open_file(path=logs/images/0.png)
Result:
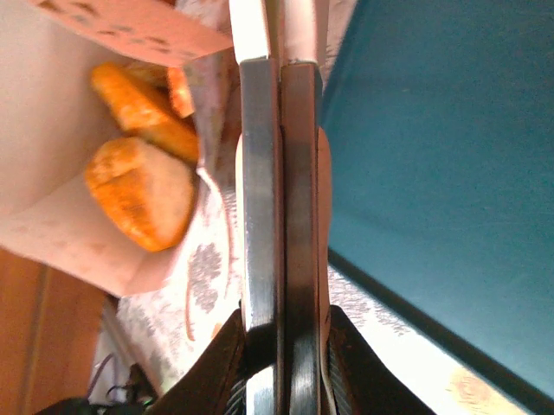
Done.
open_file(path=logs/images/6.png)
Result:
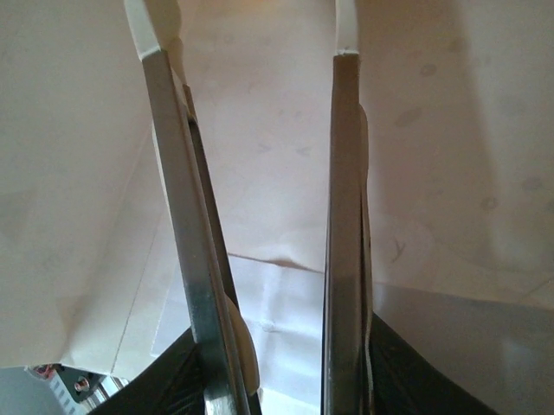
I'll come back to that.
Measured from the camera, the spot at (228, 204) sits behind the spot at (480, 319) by 0.068 m.
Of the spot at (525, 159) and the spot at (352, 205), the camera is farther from the spot at (525, 159).
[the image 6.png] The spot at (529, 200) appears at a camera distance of 0.151 m.
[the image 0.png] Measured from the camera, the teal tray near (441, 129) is 0.223 m away.
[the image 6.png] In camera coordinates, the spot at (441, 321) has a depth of 0.172 m.
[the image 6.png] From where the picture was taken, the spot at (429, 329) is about 0.175 m away.
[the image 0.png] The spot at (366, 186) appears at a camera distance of 0.264 m.
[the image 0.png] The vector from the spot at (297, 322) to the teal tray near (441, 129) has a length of 0.195 m.
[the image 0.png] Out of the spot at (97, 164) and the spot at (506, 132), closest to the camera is the spot at (506, 132).
